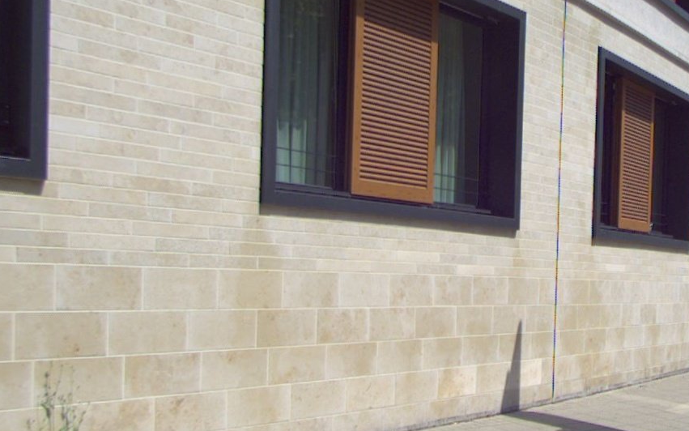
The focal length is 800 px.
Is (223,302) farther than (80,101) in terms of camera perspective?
Yes

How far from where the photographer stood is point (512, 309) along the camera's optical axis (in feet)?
25.3

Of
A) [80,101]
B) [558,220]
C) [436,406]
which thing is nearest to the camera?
[80,101]

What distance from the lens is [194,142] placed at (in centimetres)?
552

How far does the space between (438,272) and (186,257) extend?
243cm

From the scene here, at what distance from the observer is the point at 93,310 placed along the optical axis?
5072 millimetres

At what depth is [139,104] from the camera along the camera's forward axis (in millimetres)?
5309

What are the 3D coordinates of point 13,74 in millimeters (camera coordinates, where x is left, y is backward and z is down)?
(1945, -5145, -789)

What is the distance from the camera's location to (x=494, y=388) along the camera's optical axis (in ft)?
24.6

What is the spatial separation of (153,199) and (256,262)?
2.81ft

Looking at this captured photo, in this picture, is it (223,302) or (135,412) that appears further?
(223,302)

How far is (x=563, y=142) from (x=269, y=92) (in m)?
3.77

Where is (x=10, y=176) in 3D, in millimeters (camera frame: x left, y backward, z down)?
(1859, -4818, -198)

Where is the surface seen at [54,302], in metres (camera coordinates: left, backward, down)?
(1.69, -4.95, 0.51)

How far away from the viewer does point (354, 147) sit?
6691mm

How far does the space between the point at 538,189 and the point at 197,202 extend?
12.7 ft

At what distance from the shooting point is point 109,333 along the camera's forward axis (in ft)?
16.8

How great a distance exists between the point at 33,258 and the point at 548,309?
5.12 meters

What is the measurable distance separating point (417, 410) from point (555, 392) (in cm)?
214

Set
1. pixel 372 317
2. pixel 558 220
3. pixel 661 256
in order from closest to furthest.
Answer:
pixel 372 317, pixel 558 220, pixel 661 256

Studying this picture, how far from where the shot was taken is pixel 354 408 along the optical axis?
20.8 ft

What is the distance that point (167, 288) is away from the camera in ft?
17.7

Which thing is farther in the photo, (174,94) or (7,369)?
(174,94)
